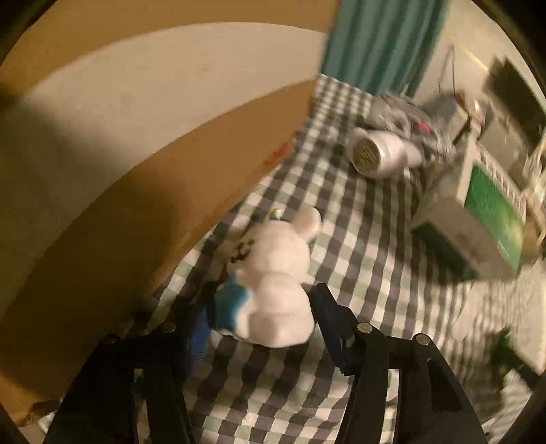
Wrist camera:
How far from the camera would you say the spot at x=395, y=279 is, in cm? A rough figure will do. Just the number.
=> 14
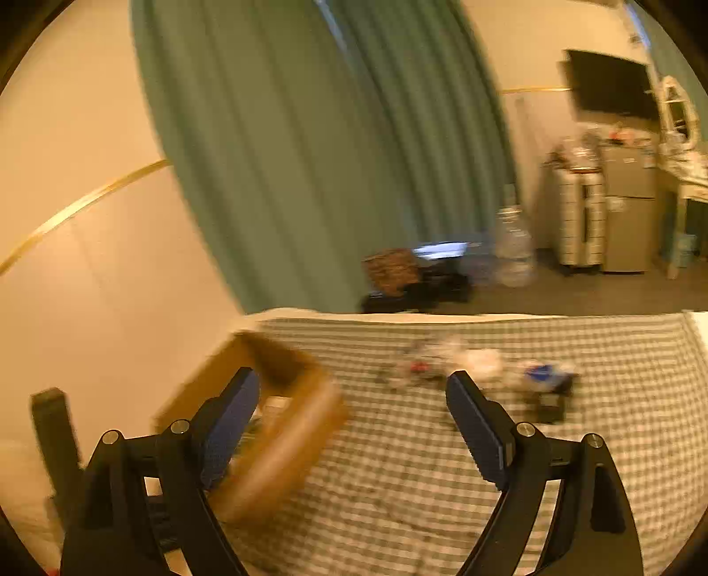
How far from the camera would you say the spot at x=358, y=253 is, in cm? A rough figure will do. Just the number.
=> 148
